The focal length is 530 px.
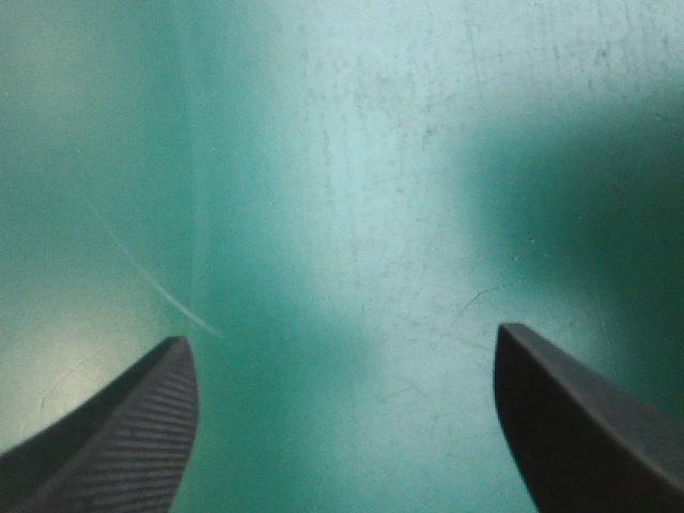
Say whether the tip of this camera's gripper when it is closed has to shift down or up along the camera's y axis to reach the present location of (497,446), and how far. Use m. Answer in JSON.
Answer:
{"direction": "down", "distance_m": 0.075}

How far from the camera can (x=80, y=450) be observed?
0.245 ft

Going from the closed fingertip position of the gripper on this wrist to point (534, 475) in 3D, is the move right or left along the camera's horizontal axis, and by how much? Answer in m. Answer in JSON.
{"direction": "right", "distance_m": 0.035}

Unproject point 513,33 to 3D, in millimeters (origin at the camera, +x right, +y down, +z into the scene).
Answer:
(94, -106, 286)

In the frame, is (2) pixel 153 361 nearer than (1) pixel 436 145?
Yes

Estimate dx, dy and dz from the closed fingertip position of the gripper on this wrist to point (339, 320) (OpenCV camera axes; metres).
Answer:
(-0.001, 0.013, 0.143)

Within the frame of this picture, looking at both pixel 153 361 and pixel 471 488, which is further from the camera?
pixel 471 488

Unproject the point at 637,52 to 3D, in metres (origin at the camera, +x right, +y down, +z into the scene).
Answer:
(0.163, -0.097, 0.292)

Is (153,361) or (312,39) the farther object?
(312,39)

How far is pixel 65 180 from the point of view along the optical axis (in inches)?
10.18

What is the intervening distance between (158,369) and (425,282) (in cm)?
18.7

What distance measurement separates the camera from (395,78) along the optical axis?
0.281 meters

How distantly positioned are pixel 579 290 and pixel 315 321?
0.137 m

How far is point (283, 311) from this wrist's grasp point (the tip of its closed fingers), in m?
0.146

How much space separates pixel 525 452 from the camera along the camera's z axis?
104 mm

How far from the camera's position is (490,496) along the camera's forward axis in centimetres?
25.8

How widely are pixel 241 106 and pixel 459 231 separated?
5.10 inches

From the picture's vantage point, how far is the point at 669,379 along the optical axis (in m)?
0.269

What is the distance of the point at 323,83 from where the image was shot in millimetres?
277

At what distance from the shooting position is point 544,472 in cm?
9.6

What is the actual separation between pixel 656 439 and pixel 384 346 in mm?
195

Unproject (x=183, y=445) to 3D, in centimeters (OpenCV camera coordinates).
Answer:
(-3.2, 4.4, 11.0)

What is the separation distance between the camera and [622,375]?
26.7cm

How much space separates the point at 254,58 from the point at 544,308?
197 millimetres

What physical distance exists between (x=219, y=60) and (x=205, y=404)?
0.171 metres
